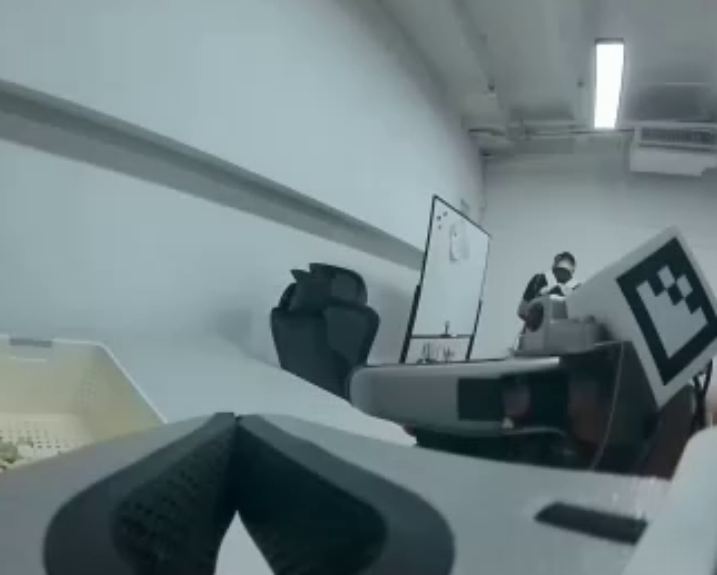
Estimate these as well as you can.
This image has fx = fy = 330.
| camera depth of the spot at pixel (x=464, y=290) | 2.8 meters. |
| lens-to-spot at pixel (x=450, y=290) distance | 2.6 meters. |
| farthest of the spot at pixel (x=453, y=168) and the spot at pixel (x=399, y=39) | The spot at pixel (x=453, y=168). |
| lens-to-spot at pixel (x=455, y=163) distance | 3.5 meters. |
| the spot at pixel (x=266, y=273) depth | 1.7 meters. |
| 3D dist the spot at pixel (x=266, y=273) to the spot at pixel (x=399, y=39) | 2.2 meters. |
| Euclidean distance the spot at pixel (x=455, y=163) to the spot at pixel (x=453, y=168) | 0.1 meters. |
